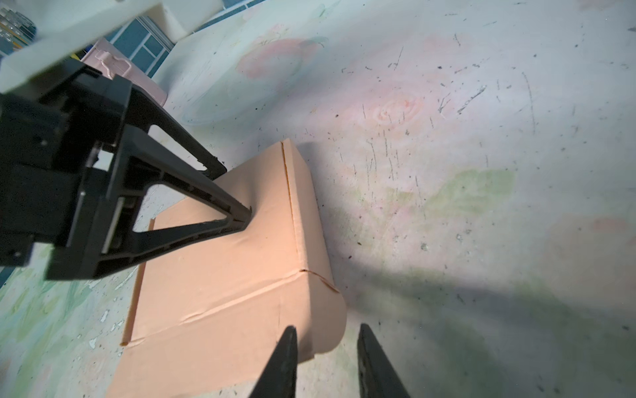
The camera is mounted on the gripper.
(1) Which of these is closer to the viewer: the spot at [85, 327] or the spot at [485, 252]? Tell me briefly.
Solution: The spot at [485, 252] is closest.
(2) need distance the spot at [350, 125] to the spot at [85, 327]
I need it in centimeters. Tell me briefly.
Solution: Around 36.5 cm, point to point.
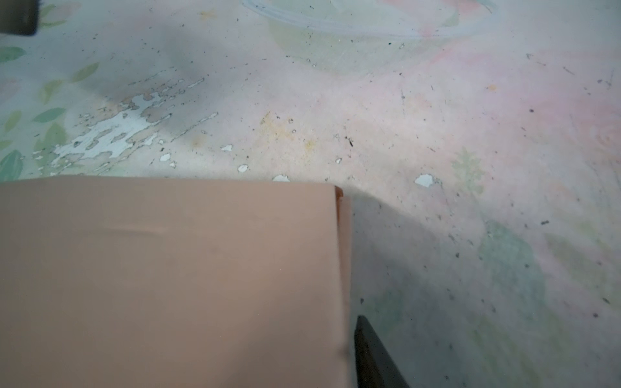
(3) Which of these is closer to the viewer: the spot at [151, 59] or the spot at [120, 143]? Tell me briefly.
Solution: The spot at [120, 143] is closest.
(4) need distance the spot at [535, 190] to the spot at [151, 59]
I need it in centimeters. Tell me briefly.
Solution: Around 34.7 cm, point to point.
